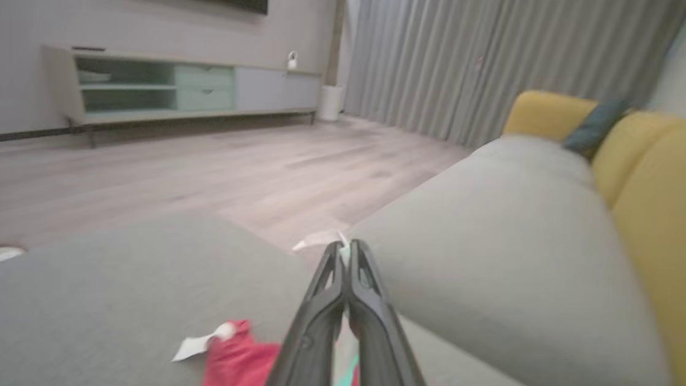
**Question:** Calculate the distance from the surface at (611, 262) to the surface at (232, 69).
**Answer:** 2.38 m

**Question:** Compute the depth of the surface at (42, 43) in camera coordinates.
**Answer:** 1.66 m

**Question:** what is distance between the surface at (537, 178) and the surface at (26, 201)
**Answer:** 1.92 m

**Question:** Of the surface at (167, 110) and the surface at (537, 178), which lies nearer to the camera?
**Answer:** the surface at (537, 178)

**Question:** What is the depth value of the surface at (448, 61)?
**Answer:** 3.39 m

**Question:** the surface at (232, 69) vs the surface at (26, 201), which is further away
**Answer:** the surface at (232, 69)

